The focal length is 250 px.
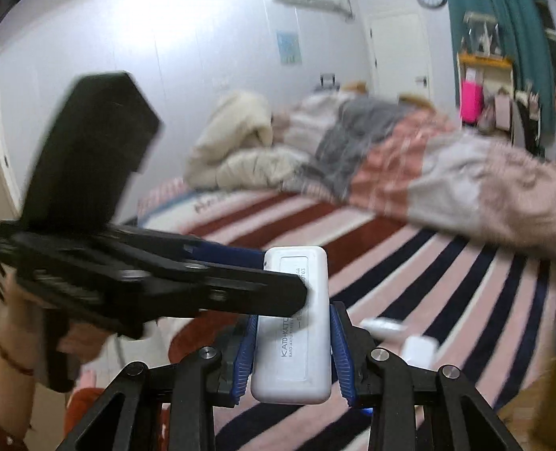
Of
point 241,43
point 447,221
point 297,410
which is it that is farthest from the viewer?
point 241,43

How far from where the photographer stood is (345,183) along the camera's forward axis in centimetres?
58.4

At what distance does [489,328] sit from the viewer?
0.713 ft

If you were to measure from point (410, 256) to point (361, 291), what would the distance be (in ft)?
0.425

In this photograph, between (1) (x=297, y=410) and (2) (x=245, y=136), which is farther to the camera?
(2) (x=245, y=136)

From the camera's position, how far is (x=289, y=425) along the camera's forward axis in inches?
7.34

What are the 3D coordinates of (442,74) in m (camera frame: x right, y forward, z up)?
(1.881, 1.987, 1.840)

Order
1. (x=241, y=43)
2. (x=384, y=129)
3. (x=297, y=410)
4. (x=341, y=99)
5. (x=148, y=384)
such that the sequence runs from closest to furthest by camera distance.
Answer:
(x=148, y=384) < (x=297, y=410) < (x=384, y=129) < (x=341, y=99) < (x=241, y=43)

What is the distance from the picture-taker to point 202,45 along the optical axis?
5.759 feet

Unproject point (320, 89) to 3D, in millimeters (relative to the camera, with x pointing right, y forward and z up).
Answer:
(425, 2250, 1433)

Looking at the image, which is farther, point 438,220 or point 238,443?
point 438,220

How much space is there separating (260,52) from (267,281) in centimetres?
267.2

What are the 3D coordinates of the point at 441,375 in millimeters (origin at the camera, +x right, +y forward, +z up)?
(52, 55, -47)

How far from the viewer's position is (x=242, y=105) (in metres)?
0.744

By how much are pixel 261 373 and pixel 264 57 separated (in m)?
2.699

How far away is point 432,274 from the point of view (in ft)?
1.101

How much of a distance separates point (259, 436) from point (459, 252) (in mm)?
442

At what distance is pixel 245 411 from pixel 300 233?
353 mm

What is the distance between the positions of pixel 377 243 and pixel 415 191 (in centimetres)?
14.8

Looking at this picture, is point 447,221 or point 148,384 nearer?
point 148,384

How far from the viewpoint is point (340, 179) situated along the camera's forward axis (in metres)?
0.595

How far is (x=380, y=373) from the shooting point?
0.204ft

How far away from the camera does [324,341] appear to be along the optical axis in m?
0.092
